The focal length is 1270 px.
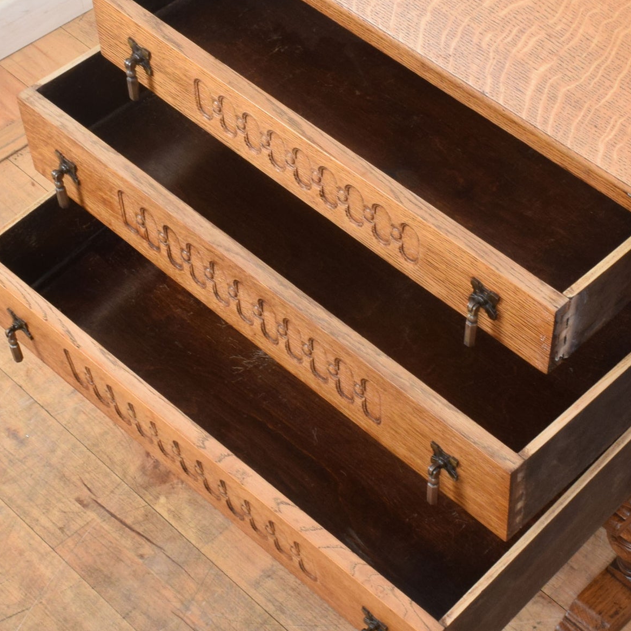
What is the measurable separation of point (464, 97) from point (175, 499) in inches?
29.6

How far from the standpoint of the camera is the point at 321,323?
1133 mm

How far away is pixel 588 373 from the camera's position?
1283 mm

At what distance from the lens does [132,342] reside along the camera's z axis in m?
1.46

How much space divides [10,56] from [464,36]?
1307 mm

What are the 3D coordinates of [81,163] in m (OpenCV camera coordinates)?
(-0.24, -0.16, 1.30)

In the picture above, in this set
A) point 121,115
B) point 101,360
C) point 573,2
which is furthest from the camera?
point 121,115

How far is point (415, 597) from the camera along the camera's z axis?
1.27m

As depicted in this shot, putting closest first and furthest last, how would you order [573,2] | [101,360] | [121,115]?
[573,2]
[101,360]
[121,115]

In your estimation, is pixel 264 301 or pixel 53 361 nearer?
pixel 264 301

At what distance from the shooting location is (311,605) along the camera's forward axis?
1522 millimetres

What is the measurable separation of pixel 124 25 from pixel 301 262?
0.33 meters

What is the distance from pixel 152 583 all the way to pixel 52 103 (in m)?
0.59

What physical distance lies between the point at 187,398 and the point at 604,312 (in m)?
0.54

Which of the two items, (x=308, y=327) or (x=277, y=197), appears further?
(x=277, y=197)

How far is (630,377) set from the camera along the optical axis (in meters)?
1.10

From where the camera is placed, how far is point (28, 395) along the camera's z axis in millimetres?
1723

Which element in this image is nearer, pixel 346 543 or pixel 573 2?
pixel 573 2

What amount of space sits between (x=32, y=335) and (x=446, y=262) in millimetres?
532

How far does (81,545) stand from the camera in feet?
5.18

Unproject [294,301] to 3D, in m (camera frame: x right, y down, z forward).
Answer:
(-0.02, -0.01, 1.15)

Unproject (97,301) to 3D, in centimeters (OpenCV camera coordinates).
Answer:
(-26, -2, 150)

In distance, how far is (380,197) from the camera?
109cm
